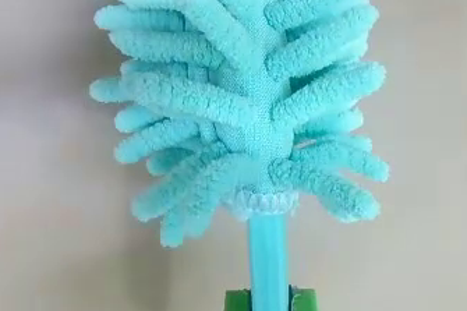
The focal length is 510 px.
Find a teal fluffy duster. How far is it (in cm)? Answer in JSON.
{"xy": [240, 20], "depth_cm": 10.3}
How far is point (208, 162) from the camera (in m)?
0.111
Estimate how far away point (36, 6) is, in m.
0.184
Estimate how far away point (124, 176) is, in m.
0.209
